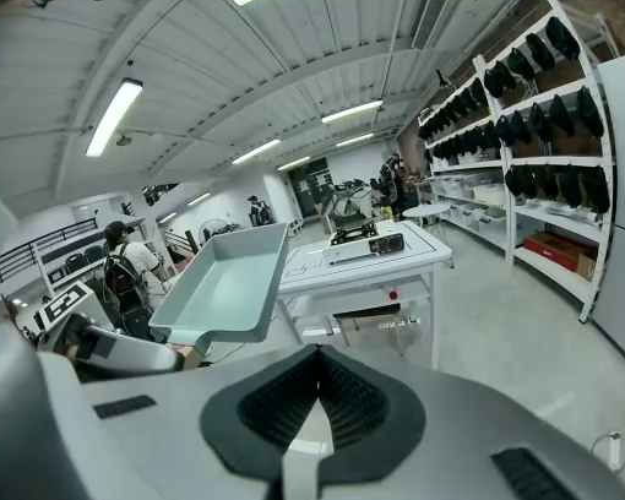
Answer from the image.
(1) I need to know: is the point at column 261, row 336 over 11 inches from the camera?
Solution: No
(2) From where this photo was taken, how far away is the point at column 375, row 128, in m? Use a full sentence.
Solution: Relative to the camera, the point at column 375, row 128 sits at a depth of 4.877 metres.
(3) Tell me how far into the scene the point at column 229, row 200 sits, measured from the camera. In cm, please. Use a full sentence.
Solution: The distance from the camera to the point at column 229, row 200 is 536.0 centimetres.
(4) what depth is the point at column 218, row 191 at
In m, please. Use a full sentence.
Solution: The camera is separated from the point at column 218, row 191 by 5.296 metres.
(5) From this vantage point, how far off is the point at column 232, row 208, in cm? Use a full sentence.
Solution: Seen from the camera, the point at column 232, row 208 lies at a depth of 539.4 centimetres.
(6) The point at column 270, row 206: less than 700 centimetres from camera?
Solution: Yes
